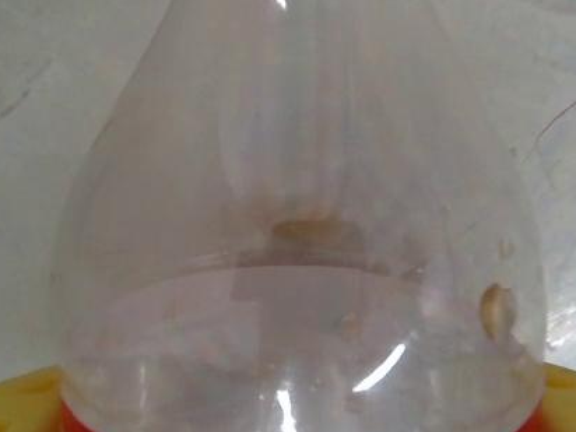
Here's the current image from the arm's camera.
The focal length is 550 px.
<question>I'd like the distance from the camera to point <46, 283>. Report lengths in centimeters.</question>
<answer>It's about 11.7 centimeters away.</answer>
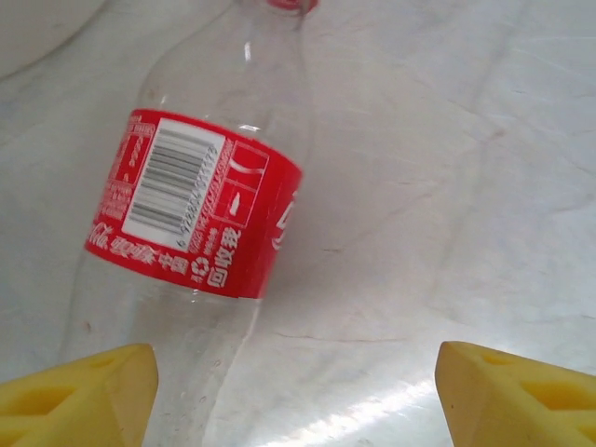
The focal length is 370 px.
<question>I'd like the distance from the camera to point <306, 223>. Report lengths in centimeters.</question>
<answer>It's about 16.4 centimeters away.</answer>
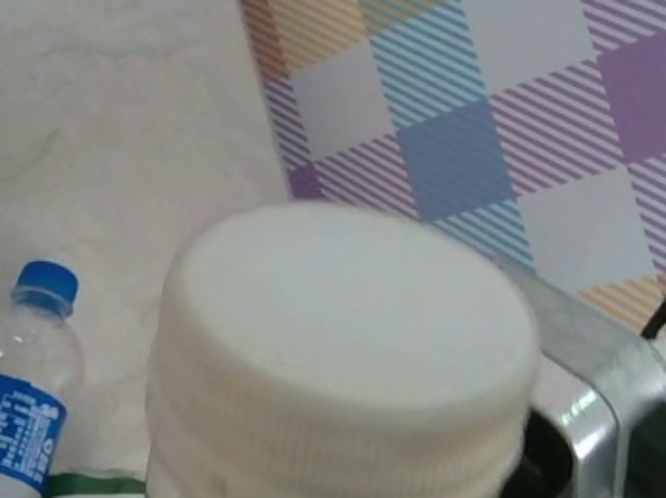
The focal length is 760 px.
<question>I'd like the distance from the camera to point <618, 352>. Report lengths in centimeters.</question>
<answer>It's about 12.3 centimeters away.</answer>
